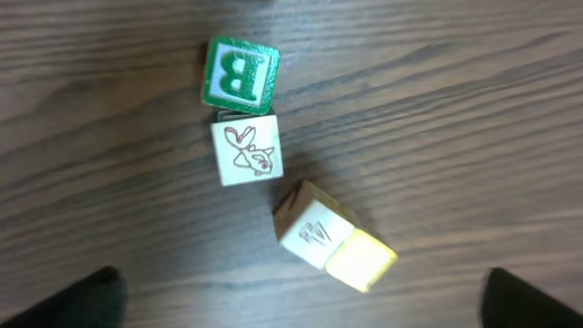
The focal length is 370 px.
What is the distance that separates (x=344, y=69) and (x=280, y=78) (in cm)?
3.5

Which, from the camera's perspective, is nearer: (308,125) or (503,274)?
(503,274)

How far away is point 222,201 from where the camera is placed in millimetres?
207

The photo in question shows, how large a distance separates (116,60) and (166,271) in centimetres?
12.0

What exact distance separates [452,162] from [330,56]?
101mm

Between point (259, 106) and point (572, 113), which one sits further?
point (572, 113)

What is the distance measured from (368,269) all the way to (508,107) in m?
0.128

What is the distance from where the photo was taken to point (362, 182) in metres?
0.217

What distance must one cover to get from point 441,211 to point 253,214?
0.120 m

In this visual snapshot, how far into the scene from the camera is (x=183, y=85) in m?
0.184

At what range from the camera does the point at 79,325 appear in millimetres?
78

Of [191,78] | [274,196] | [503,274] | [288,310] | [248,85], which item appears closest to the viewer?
[503,274]

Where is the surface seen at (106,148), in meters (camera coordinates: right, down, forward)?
(-0.094, -0.008, 0.188)

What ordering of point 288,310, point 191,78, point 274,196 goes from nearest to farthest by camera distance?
point 191,78 < point 274,196 < point 288,310

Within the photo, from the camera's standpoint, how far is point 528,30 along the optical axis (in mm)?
202

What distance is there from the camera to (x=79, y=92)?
177 millimetres

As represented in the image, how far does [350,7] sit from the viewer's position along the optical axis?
0.603ft

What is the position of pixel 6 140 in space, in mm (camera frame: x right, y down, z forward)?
(-139, -12, 179)

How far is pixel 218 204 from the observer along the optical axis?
207 mm

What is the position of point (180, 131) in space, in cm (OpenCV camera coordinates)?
(-5.7, -1.7, 19.1)

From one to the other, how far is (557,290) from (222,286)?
25.0cm

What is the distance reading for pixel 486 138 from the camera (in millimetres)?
220

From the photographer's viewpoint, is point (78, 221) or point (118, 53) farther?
point (78, 221)
